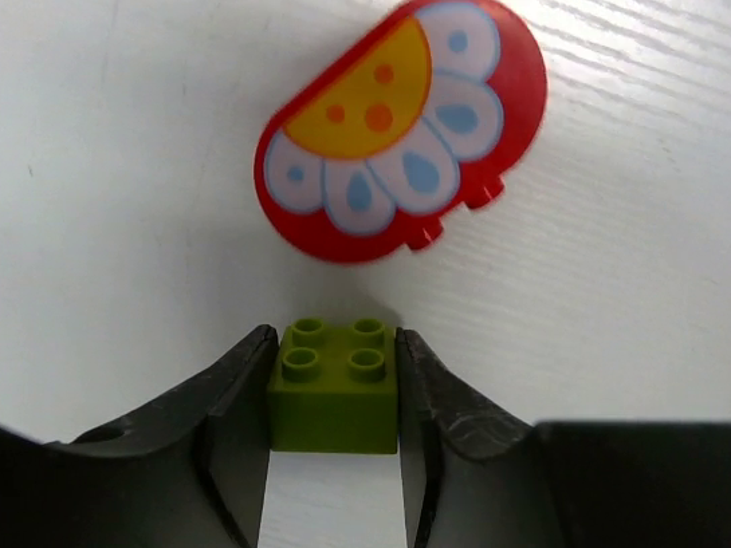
Q: Looking at this photo, is the green brick located at column 333, row 409 farther from the camera than the spot at column 664, row 358? Write 1 for yes and 0 for no.
A: 0
Q: What is the distance between the spot at column 443, row 67 and the green brick located at column 333, row 409, measured point to point (cm)? Round it.
A: 8 centimetres
Q: How far does the spot at column 502, row 336 lie from the point of view of this shot (cm)? Round it.
A: 16 centimetres
Q: I'm trying to figure out if the spot at column 443, row 67 or the spot at column 569, row 204 is closer to the camera. Which?
A: the spot at column 443, row 67
Q: camera to the spot at column 207, row 82 distance pls
I need it in cm. Round it.
A: 13 centimetres
Q: The spot at column 664, row 358 and the spot at column 385, row 298: distance (cm)? Round it.
A: 8 centimetres
